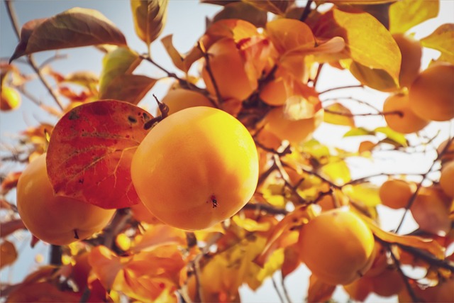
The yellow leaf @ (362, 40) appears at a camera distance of 0.360 meters.
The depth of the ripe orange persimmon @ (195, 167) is 0.266 meters.
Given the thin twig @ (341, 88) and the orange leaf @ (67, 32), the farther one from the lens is the thin twig.
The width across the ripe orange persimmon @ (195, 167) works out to 0.074 meters.
